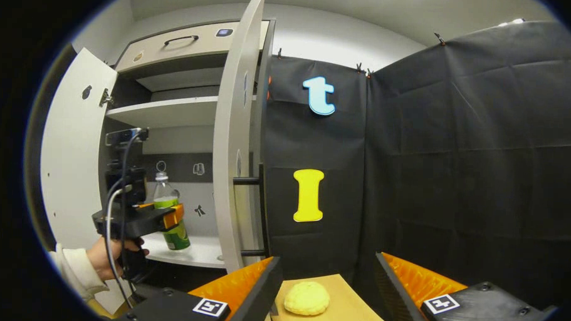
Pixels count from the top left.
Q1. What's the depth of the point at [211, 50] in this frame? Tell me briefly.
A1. I'd estimate 45.1 cm.

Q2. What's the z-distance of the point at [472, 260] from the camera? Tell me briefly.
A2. Looks like 41.8 cm.

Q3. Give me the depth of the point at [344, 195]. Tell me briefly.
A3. 115.8 cm.

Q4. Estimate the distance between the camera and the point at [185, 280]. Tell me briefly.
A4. I'd say 58.2 cm.

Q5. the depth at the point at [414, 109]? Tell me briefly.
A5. 82.7 cm.

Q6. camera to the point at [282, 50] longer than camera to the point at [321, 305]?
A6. Yes.

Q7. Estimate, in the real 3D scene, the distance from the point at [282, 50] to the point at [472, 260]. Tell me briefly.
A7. Somewhere around 168.9 cm.

